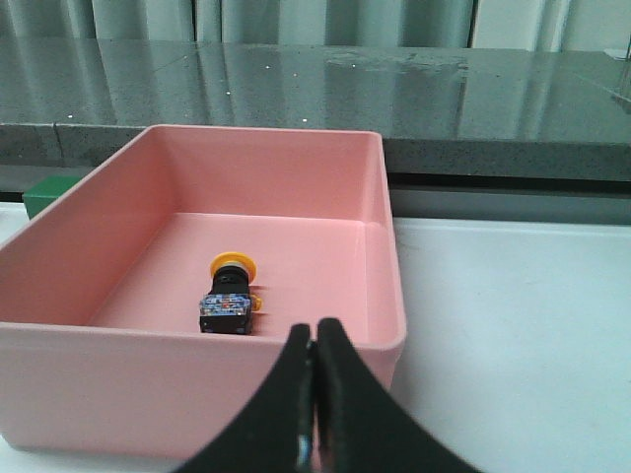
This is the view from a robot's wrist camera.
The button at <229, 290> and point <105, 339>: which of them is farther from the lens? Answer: The button at <229, 290>.
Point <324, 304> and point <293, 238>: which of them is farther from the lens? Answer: Point <293, 238>.
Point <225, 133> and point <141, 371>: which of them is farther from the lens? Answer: Point <225, 133>.
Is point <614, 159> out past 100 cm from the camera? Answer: No
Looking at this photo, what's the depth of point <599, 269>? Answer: I'd say 46 cm.
